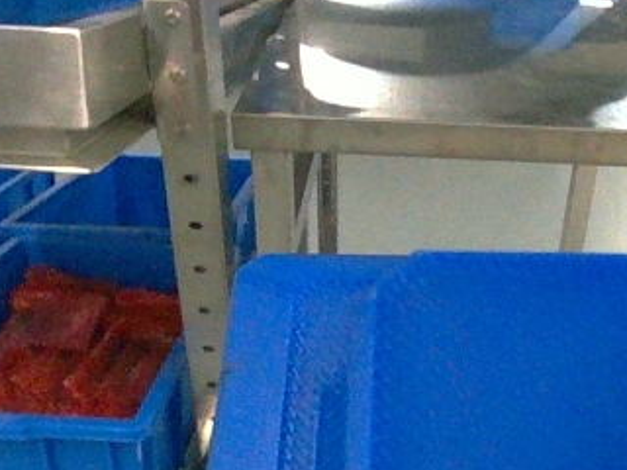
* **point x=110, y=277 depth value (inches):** 49.1
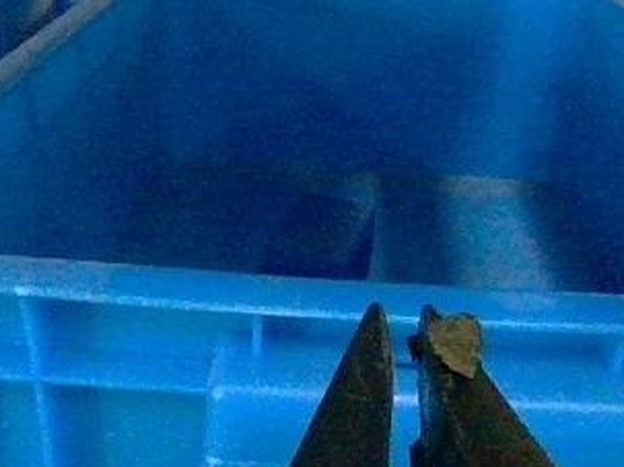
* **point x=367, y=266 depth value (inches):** 19.1
